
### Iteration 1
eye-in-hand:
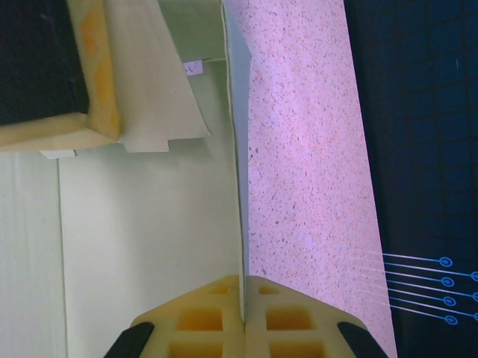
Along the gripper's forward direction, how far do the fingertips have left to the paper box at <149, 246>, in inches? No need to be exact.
2 inches from the fingertips.

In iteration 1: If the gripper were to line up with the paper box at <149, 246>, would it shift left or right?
Hmm, left.


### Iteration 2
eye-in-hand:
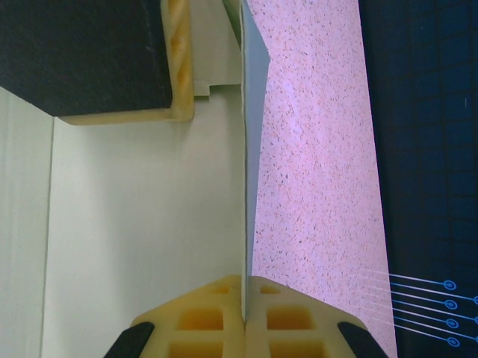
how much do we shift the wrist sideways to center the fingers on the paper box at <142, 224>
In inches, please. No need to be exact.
Probably 2 inches left.


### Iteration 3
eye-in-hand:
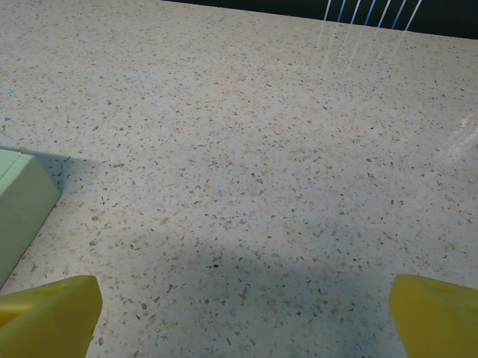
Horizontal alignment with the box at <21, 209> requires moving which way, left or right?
Going by the photo, left.

